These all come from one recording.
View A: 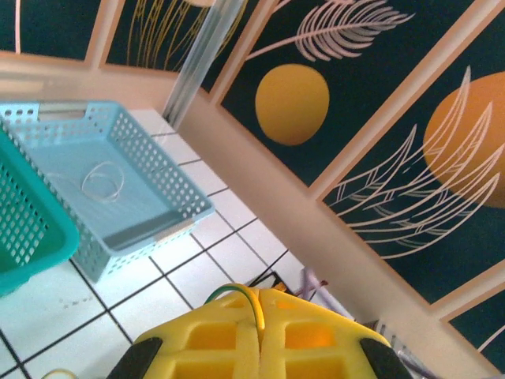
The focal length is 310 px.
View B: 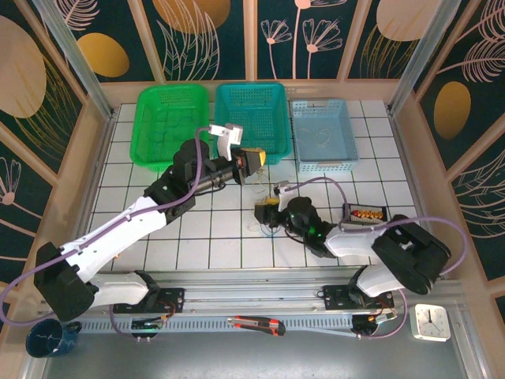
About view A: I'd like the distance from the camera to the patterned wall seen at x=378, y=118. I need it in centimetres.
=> 61.0cm.
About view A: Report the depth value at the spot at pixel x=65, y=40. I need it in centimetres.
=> 52.1cm.
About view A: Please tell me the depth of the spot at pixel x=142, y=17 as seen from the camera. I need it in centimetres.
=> 59.4cm.
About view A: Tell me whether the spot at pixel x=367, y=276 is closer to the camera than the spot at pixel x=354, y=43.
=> No.
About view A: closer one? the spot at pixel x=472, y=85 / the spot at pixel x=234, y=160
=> The spot at pixel x=472, y=85.
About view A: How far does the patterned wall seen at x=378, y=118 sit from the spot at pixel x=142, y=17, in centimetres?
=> 49.8cm.
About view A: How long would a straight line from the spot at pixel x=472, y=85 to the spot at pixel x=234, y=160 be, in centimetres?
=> 51.3cm.
